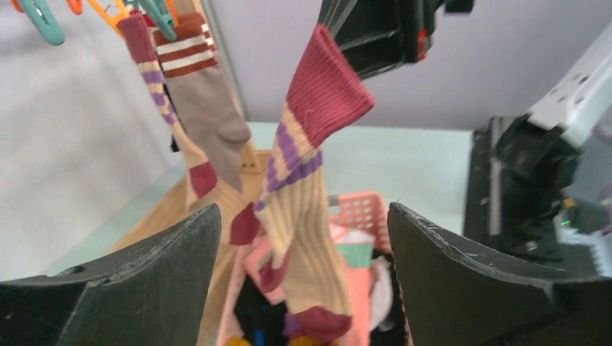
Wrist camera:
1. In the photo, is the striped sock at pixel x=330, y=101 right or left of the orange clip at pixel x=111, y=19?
Right
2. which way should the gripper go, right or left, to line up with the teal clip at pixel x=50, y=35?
Left
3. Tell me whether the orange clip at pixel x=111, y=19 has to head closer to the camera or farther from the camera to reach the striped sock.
Closer
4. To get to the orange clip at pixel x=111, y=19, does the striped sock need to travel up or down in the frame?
Up
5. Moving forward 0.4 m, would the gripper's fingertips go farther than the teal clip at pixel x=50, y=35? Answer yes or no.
Yes
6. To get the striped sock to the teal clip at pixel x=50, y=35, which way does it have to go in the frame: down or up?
Up
